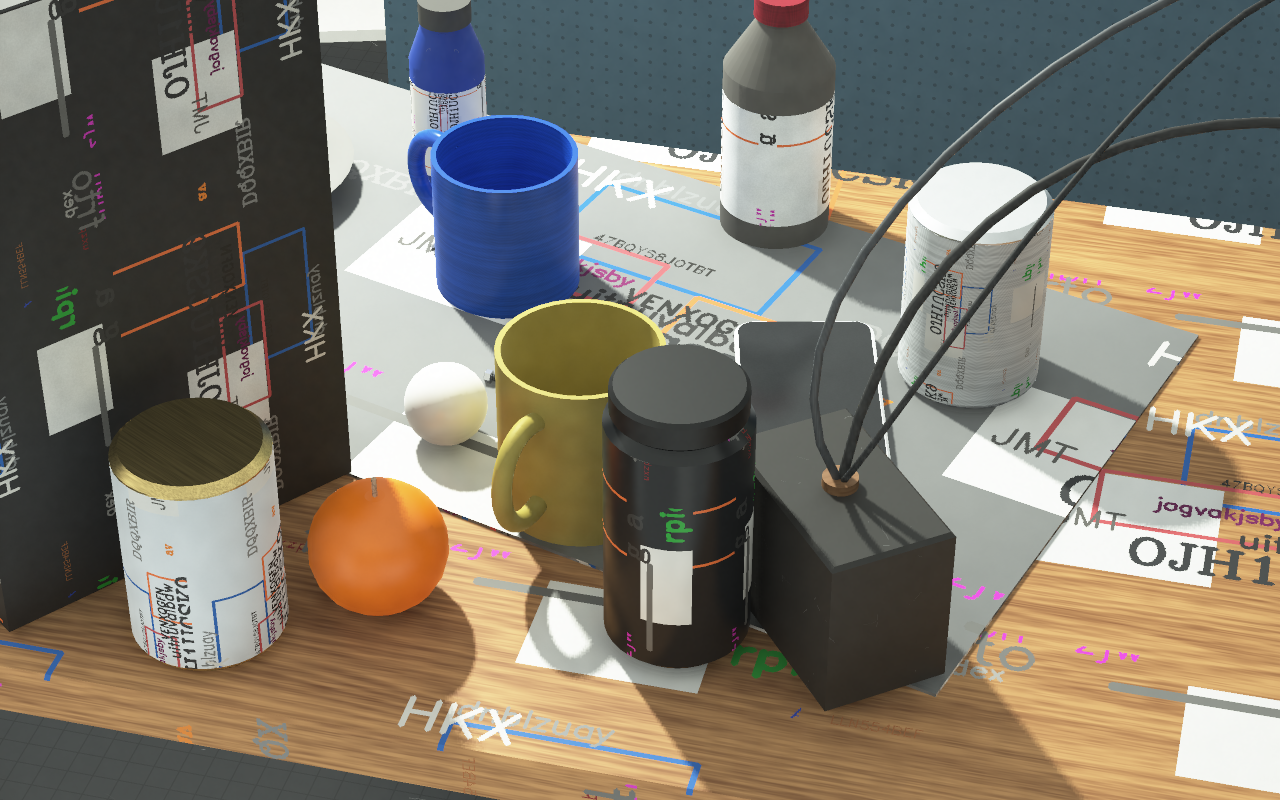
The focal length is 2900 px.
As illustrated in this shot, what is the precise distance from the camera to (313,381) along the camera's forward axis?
142.2cm

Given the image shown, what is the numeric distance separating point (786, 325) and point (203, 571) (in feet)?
1.276

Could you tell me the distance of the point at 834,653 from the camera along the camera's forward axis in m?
1.308

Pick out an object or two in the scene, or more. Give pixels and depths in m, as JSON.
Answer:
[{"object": "jar", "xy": [678, 505], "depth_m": 1.287}, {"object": "mug", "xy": [501, 229], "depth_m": 1.545}]

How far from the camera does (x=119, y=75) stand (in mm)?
1258

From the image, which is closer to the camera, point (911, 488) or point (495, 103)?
point (911, 488)

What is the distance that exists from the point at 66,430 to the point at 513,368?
22.7 centimetres

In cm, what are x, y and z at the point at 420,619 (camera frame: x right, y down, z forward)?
(-10.5, 10.5, 138.4)

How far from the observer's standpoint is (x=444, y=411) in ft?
4.794

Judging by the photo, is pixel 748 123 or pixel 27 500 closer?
pixel 27 500

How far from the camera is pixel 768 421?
149.2 centimetres

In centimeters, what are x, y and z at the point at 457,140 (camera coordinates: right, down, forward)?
(-10.0, -14.2, 158.8)

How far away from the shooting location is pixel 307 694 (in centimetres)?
134.2

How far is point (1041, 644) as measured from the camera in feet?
4.495

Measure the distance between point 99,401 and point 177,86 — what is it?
0.516 ft

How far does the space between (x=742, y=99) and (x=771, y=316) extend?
120 mm

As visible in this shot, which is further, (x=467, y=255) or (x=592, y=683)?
(x=467, y=255)

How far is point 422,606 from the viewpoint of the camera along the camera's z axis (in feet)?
4.565
